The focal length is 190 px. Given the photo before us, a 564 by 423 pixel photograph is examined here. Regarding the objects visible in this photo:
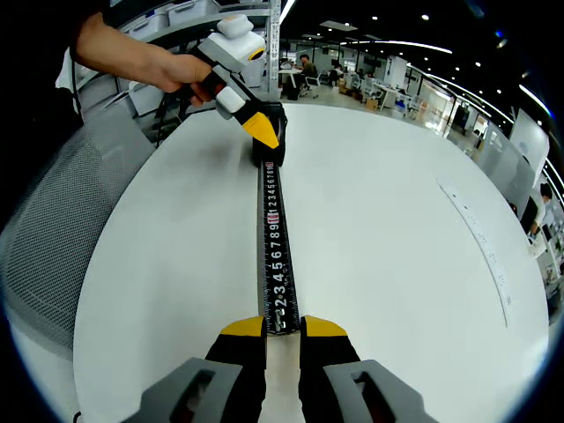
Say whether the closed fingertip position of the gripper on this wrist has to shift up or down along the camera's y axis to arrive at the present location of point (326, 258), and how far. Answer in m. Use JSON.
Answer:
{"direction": "up", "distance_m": 0.032}

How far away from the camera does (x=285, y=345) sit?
4.50 inches

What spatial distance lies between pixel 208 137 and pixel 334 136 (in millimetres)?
258

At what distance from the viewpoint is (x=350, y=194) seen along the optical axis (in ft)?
0.71

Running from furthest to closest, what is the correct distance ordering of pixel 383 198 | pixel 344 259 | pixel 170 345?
pixel 383 198
pixel 344 259
pixel 170 345

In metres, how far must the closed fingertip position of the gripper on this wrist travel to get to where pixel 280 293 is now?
0.02

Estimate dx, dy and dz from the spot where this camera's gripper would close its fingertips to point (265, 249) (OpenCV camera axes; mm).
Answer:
(-19, -42, 19)

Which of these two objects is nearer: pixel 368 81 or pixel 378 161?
pixel 378 161

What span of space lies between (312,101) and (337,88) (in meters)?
1.83

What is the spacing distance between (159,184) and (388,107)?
5.05m

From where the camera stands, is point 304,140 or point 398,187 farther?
point 304,140

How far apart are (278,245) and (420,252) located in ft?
0.52

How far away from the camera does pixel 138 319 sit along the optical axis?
4.41 inches

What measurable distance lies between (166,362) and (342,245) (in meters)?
0.19

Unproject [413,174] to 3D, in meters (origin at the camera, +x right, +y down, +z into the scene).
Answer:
(0.227, -0.089, 0.262)

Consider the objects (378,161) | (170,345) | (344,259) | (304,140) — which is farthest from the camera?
(304,140)

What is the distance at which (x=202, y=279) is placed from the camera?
14.4 centimetres

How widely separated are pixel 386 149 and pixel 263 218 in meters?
0.30

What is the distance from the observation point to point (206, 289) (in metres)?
0.14

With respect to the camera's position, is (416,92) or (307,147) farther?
(416,92)

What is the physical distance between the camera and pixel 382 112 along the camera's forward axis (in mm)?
3189

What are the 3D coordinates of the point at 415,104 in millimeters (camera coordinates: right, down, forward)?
(3305, -3039, 3092)

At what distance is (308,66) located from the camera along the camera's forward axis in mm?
3439

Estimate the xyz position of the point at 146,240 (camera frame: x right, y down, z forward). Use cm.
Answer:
(-15.3, 1.7, 16.6)

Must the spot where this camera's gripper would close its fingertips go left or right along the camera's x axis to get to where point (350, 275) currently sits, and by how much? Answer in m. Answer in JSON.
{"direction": "right", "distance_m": 0.053}

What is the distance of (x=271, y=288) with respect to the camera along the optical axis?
0.12 meters

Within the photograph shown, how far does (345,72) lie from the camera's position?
373.1 centimetres
